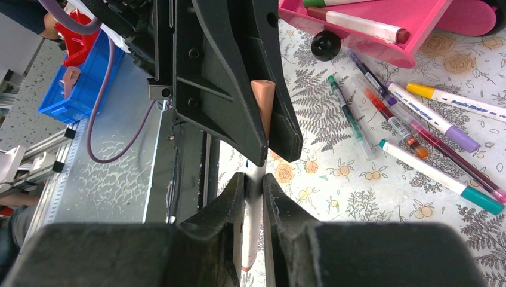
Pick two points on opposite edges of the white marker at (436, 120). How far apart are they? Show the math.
Physical size ≈ 12.2 cm
Endpoints: (386, 83), (476, 149)
Apparent size = sqrt((476 - 386)^2 + (149 - 83)^2) = 112 px
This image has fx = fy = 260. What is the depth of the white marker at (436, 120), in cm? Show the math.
Depth = focal length * physical size / apparent size = 260 * 12.2 / 112 = 28.3 cm
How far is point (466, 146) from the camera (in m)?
0.261
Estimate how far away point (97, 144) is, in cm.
66.8
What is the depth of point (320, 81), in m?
0.394
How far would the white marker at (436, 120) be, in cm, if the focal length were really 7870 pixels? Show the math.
Depth = focal length * physical size / apparent size = 7870 * 12.2 / 112 = 857.3 cm
